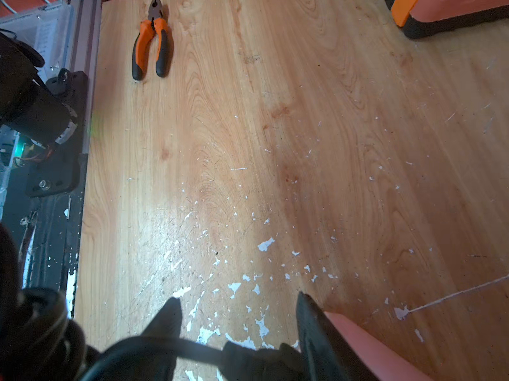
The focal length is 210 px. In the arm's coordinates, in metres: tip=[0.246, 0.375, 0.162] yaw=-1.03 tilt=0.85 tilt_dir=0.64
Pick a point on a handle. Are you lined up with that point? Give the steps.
Handle: at (160, 24)
Going straight down, the gripper lands at: (255, 290)
Gap right in the picture ≈ -0.150 m
Gap up in the picture ≈ 0.374 m
Picture right, in the arm's axes = (cos(yaw), sin(yaw)) = (cos(-1.03), sin(-1.03)) = (0.515, -0.857)
Picture up, in the arm's axes = (-sin(yaw), cos(yaw)) = (0.857, 0.515)
Move = gap right × picture right + gap up × picture up = -0.150 × (0.515, -0.857) + 0.374 × (0.857, 0.515) = (0.243, 0.321) m
Goal = tip + move = (0.246, 0.375) + (0.243, 0.321) = (0.489, 0.696) m
Distance to move = √(0.243² + 0.321²) = 0.403 m
Lined up (within 0.02 m)? 0.403 ≥ 0.02, so no
